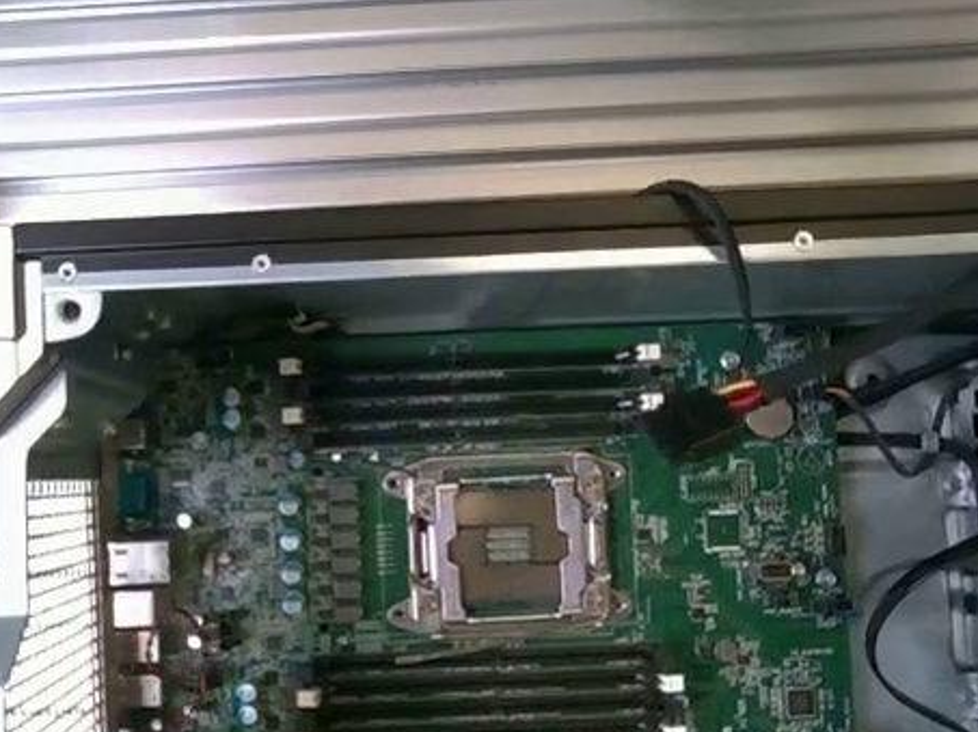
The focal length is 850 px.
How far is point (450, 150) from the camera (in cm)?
38.8
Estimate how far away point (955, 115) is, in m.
0.38
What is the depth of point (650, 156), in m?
0.39
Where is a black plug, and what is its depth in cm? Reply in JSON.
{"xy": [698, 419], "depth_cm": 23.0}
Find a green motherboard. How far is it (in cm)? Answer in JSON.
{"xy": [717, 558], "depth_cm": 36.1}
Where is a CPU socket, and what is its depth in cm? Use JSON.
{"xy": [510, 543], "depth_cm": 36.1}
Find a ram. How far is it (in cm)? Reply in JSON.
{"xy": [469, 404], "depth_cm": 36.4}
